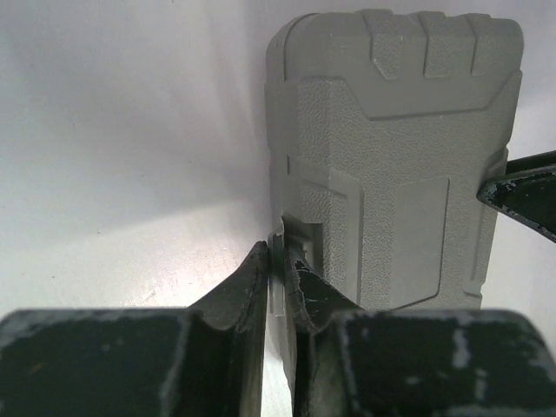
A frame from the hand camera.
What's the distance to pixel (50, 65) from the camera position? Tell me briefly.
12.4 centimetres, roughly.
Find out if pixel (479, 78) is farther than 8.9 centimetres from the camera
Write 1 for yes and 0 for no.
1
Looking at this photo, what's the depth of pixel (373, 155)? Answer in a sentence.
That's 13.9 centimetres.
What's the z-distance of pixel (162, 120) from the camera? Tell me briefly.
Roughly 14.4 centimetres.
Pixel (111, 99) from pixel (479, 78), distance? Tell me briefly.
Best guess: 15.4 centimetres.
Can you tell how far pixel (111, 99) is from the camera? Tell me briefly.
Depth: 13.4 centimetres.
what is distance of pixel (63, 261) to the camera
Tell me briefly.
Approximately 14.6 centimetres.
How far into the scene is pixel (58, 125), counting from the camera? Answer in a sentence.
It's 13.0 centimetres away.
